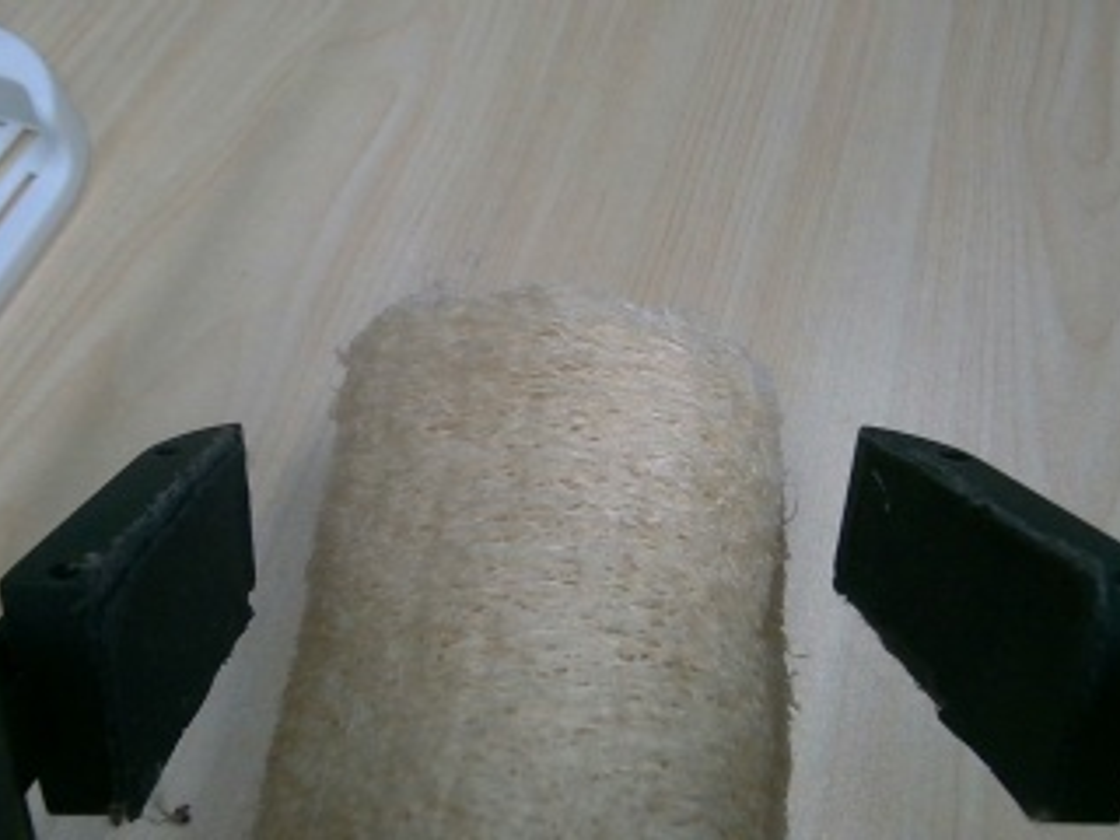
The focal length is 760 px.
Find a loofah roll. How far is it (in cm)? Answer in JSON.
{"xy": [537, 691], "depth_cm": 7.3}
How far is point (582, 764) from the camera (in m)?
0.07
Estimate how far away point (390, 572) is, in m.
0.08
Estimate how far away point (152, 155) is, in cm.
17.5
